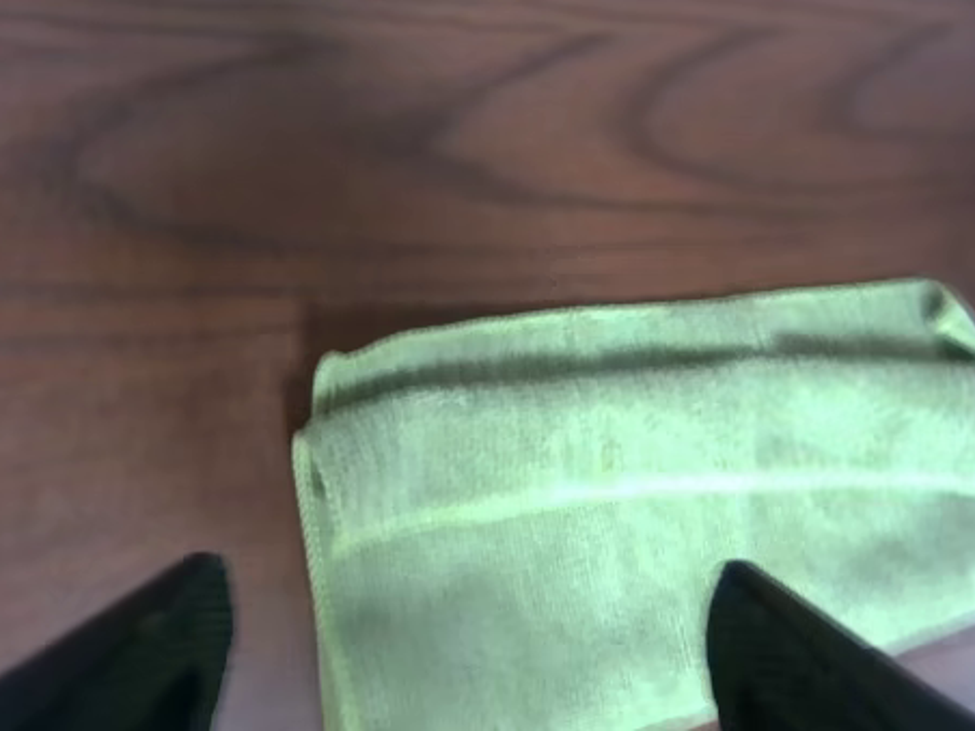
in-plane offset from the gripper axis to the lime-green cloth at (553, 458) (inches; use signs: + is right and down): (1, 2)
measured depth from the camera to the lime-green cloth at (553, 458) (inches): 9
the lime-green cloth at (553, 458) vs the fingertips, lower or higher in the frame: higher
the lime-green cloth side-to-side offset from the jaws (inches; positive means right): 1
